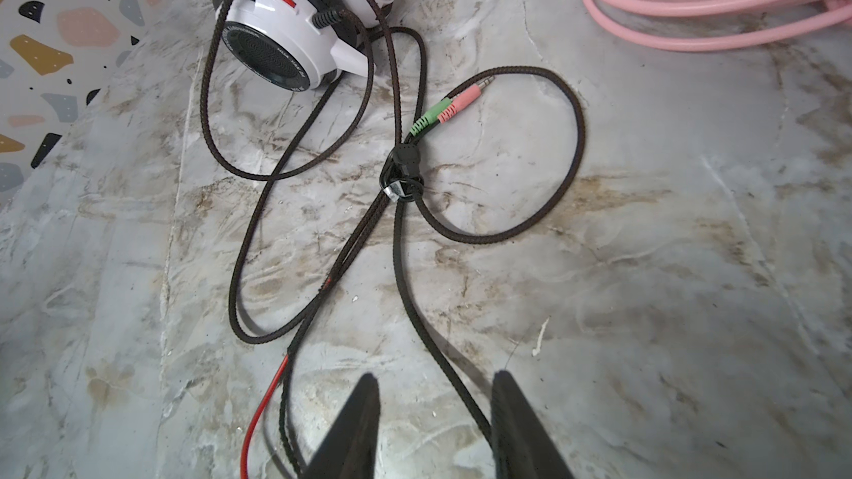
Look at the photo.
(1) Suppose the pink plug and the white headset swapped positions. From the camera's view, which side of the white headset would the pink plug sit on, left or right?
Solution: Left
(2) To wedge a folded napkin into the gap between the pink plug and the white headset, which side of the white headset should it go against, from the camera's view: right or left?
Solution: Right
